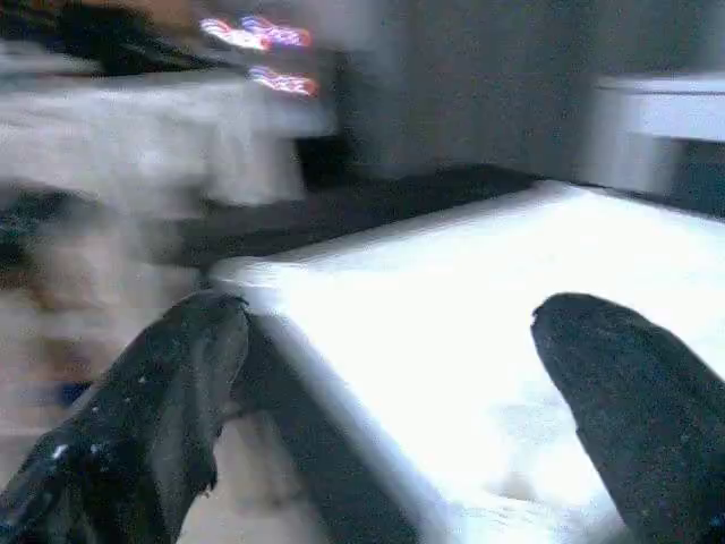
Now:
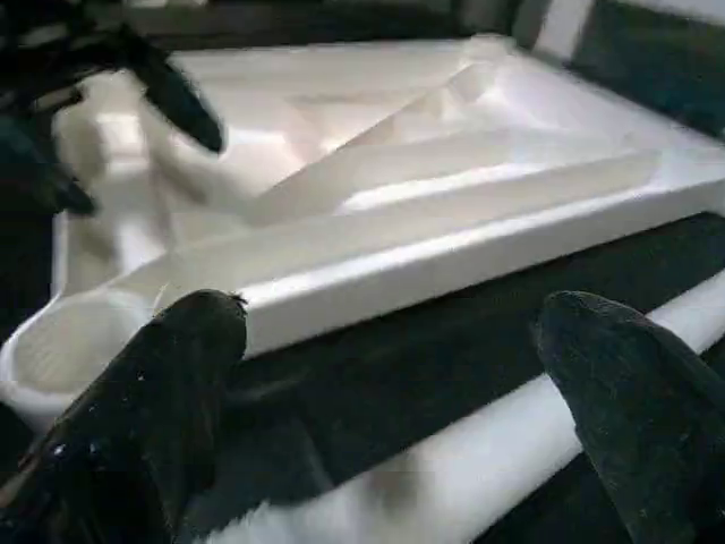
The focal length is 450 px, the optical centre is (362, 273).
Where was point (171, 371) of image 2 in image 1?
on the gripper
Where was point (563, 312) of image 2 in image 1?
on the gripper
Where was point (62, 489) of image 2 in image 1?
on the gripper
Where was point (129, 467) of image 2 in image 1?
on the gripper
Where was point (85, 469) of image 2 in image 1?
on the gripper
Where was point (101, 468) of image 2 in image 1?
on the gripper
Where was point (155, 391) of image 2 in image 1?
on the gripper
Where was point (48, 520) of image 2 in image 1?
on the gripper
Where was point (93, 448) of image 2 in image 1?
on the gripper
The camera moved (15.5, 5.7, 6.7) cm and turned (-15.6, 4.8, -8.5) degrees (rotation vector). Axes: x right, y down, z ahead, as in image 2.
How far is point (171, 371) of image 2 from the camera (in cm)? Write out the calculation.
In image 1: it moves with the camera, so can't triangulate
Depth ≈ 6.8 cm
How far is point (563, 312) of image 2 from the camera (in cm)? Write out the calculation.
In image 1: it moves with the camera, so can't triangulate
Depth ≈ 9.2 cm
